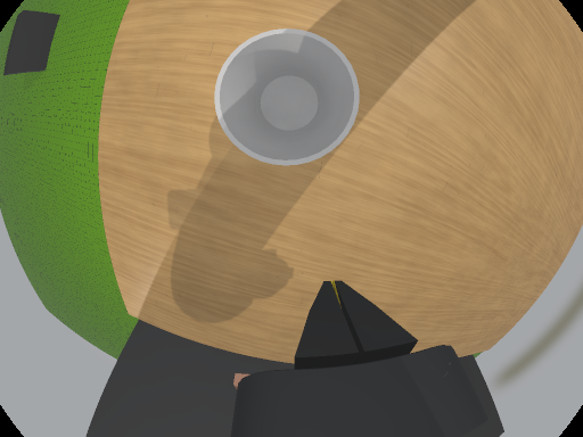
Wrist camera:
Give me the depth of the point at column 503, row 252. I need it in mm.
244

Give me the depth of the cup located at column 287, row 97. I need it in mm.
161

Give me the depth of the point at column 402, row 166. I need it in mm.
190

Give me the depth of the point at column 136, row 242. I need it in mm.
239

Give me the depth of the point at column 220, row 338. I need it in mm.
333

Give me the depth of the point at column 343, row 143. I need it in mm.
183

